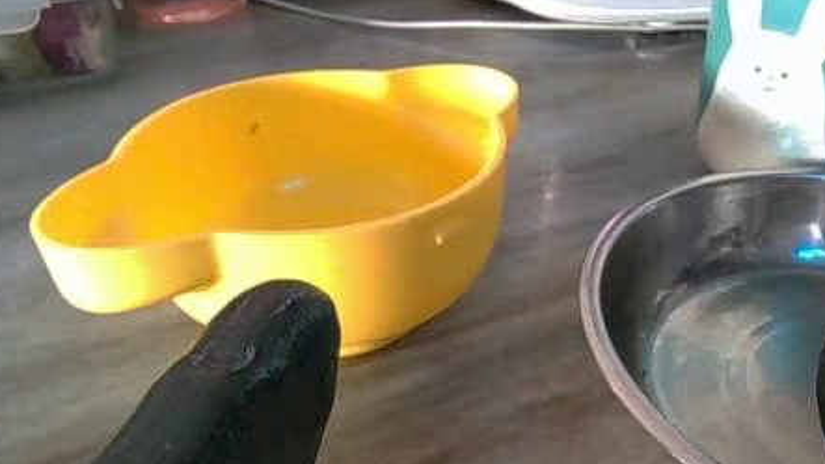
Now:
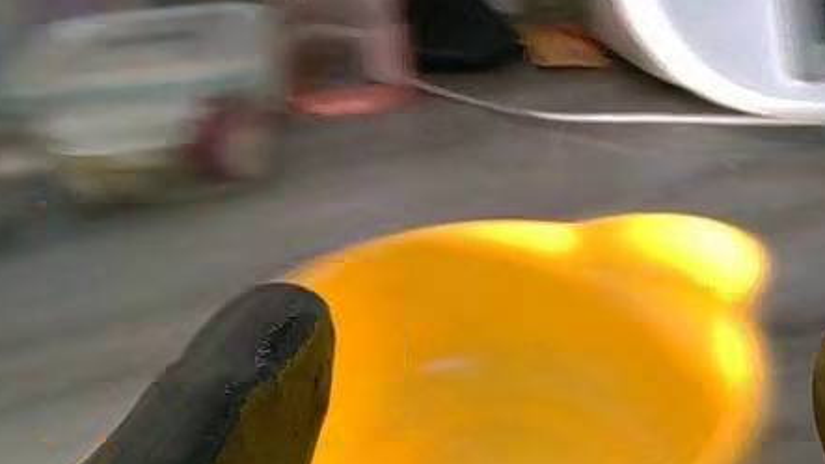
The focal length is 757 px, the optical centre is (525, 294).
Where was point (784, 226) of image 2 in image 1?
[571, 103]
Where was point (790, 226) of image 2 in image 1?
[578, 104]
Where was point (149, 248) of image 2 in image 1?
[8, 131]
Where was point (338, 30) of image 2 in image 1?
out of view
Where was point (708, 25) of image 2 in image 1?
out of view
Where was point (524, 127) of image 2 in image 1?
[359, 34]
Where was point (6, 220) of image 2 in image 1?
out of view
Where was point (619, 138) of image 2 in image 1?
[443, 42]
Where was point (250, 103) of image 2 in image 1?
[96, 0]
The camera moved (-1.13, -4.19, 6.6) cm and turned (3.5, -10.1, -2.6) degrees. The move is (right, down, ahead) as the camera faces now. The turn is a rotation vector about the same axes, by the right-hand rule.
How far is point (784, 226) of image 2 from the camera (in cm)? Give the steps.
Match in image 1: (571, 103)
Lens distortion: small
With the camera's turn undone = (571, 103) rotated by (-3.5, 10.1, 2.6) degrees = (714, 152)
Parallax in y = 152 - 226 = -74 px
Pixels from centre = 152 - 294 = -142 px
Depth = (focal length * move down - pixels from centre * move ahead) / parallax = (757 * (-4.19) - (-142) * 6.6) / (-74) = (-3171.83 - (-937.2)) / (-74) = -2234.63 / (-74) = 30.2 cm
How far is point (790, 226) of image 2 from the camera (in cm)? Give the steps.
Match in image 1: (578, 104)
Lens distortion: small
With the camera's turn undone = (578, 104) rotated by (-3.5, 10.1, 2.6) degrees = (721, 153)
Parallax in y = 153 - 226 = -73 px
Pixels from centre = 153 - 294 = -141 px
Depth = (focal length * move down - pixels from centre * move ahead) / parallax = (757 * (-4.19) - (-141) * 6.6) / (-73) = (-3171.83 - (-930.6)) / (-73) = -2241.23 / (-73) = 30.7 cm
